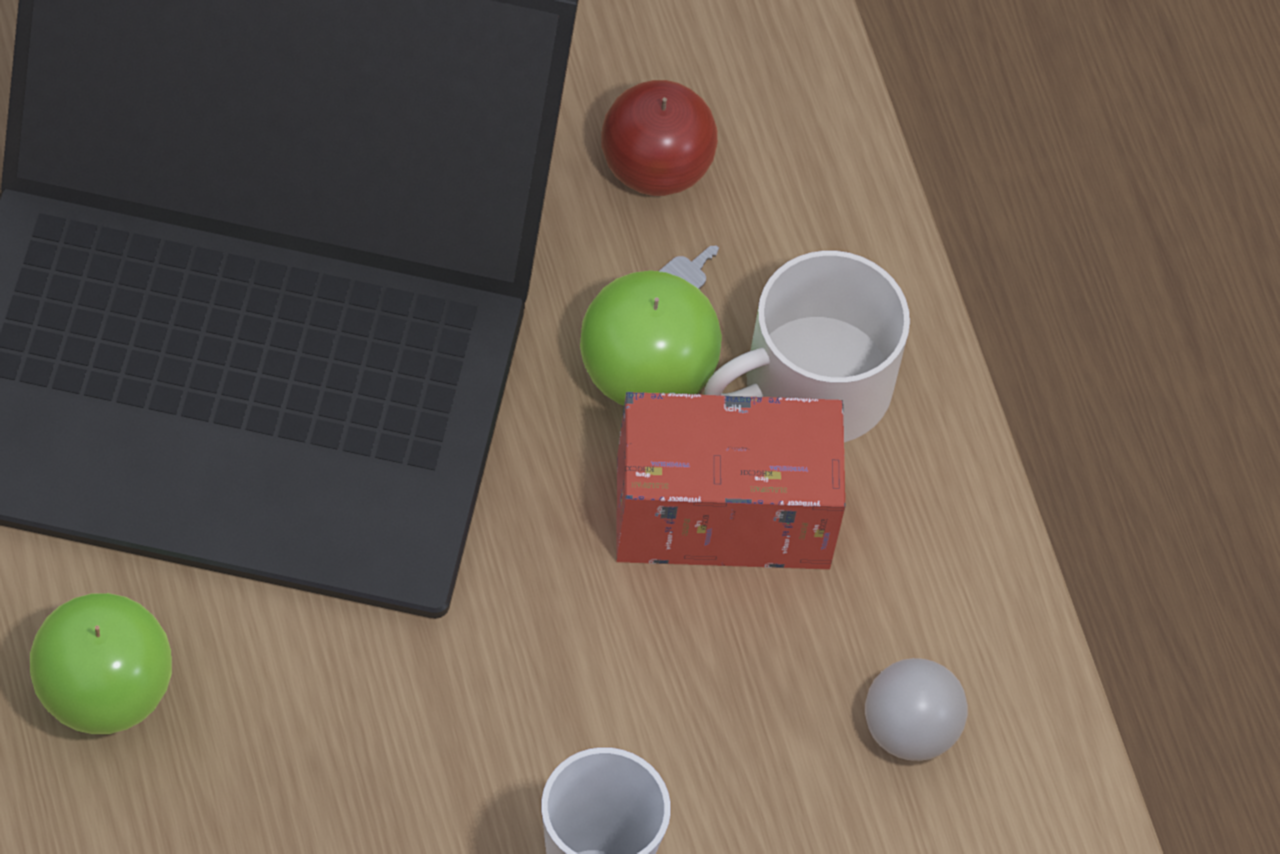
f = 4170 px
> Guess how far the mug @ (x=826, y=338) is from the lens. Report lengths in m. Answer in a sentence.
The estimated depth of the mug @ (x=826, y=338) from the camera is 2.45 meters.
> Based on this photo, what's the distance between the laptop @ (x=270, y=278) and point (x=161, y=611) (m)? Answer in a sentence.
The straight-line distance between the laptop @ (x=270, y=278) and point (x=161, y=611) is 0.22 meters.
> Estimate the distance that separates the box @ (x=730, y=480) and the mug @ (x=826, y=338). Report lengths in m. Answer in a sentence.
A straight line from the box @ (x=730, y=480) to the mug @ (x=826, y=338) would be 0.17 meters long.
> I'd like the distance from the camera to the ball @ (x=916, y=709). Report lengths in m. Answer in a sentence.
Measured from the camera, the ball @ (x=916, y=709) is 2.28 meters away.
> Along the viewing direction, how far away is the box @ (x=730, y=480) (m)? Answer in a sentence.
The box @ (x=730, y=480) lies at roughly 2.31 meters from the camera.
> What is the Euclidean distance between point (x=25, y=6) and point (x=996, y=364) (m)? Answer in a sentence.
In the real scene, point (x=25, y=6) and point (x=996, y=364) are separated by 1.31 meters, point to point.
> In this picture, how far from the camera is the laptop @ (x=270, y=278) (m)? Answer in a sentence.
The distance between the lens and the laptop @ (x=270, y=278) is 2.43 meters.
> Please report the distance between the lens and point (x=25, y=6). Report lengths in m. Answer in a sentence.
By my estimate, point (x=25, y=6) is 2.39 meters from the camera.
